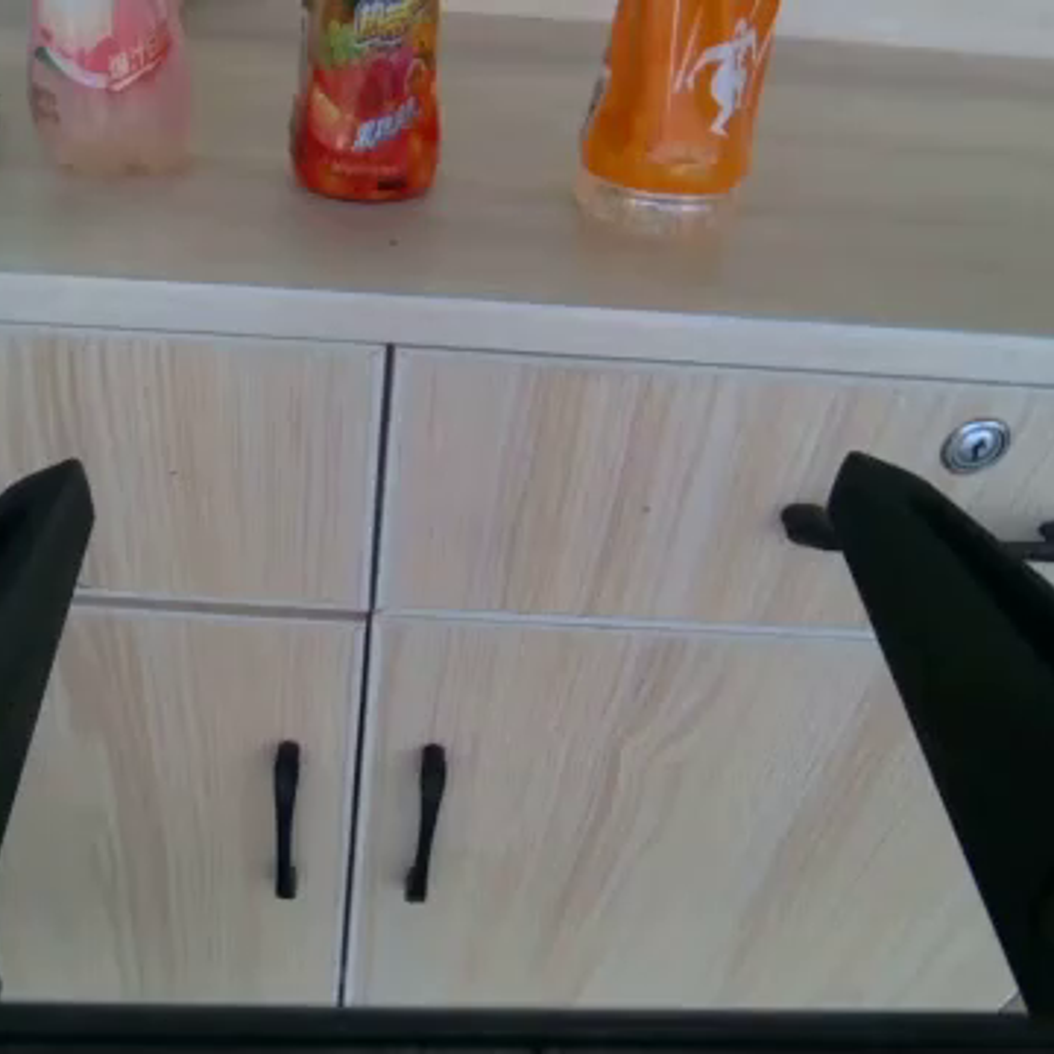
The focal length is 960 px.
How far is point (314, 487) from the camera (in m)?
0.337
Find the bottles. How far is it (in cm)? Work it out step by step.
Position in the image: (367, 89)
Endpoints: (297, 101), (437, 101)
Size in pixels = 437 - 297 = 140 px
Real size ≈ 5.1 cm
Distance = focal length × real size / size in pixels = 960 × 5.1 / 140 = 35.0 cm
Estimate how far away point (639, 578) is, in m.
0.367
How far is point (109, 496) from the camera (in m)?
0.337
